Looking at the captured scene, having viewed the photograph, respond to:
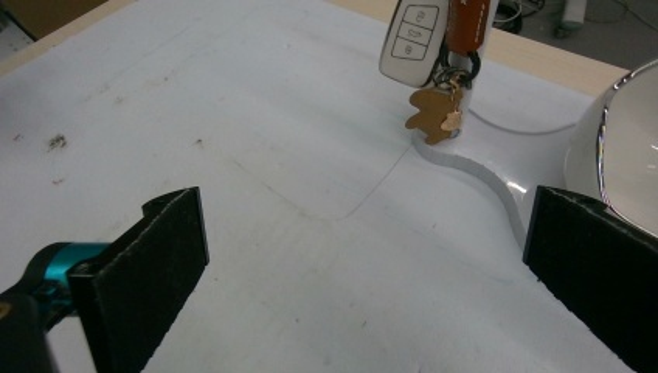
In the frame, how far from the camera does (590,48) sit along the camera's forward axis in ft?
4.038

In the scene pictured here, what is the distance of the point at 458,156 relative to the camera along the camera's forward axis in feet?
0.872

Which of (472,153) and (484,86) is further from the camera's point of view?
(484,86)

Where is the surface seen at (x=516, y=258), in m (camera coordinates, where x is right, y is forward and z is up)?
(0.130, 0.233, -0.050)

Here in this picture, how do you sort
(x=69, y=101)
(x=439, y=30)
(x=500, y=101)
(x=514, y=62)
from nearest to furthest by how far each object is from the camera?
1. (x=439, y=30)
2. (x=500, y=101)
3. (x=514, y=62)
4. (x=69, y=101)

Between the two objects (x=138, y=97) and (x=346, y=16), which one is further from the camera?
(x=346, y=16)

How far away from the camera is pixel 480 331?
0.211m

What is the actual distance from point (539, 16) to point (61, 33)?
5.214 feet

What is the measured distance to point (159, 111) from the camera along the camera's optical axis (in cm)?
35.3

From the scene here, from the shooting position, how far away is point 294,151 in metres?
0.305

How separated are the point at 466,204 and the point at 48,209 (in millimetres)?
360

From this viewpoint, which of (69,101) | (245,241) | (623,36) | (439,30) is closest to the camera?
(439,30)

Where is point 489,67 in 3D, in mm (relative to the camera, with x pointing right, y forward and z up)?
(159, 331, 117)

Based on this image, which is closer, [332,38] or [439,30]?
[439,30]

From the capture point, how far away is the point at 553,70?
0.347m

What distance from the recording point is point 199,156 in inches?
12.36

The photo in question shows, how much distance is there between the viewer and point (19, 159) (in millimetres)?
339

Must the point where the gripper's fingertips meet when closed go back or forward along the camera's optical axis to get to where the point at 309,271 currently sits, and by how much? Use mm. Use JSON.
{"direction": "forward", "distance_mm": 131}

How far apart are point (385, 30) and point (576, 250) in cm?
36.0

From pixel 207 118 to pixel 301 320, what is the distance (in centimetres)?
22.0

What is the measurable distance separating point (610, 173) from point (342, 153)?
193 mm

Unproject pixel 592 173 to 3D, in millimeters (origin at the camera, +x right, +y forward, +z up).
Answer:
(142, 180, 7)

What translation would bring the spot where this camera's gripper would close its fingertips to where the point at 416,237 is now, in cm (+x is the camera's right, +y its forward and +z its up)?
(5.6, 13.6, -3.1)

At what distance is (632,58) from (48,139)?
164.7 centimetres

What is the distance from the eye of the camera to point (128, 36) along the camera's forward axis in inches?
17.34

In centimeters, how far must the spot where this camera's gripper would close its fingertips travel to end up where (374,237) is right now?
14.6

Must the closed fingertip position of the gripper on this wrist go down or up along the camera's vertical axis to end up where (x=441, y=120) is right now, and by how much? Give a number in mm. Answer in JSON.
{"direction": "up", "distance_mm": 54}
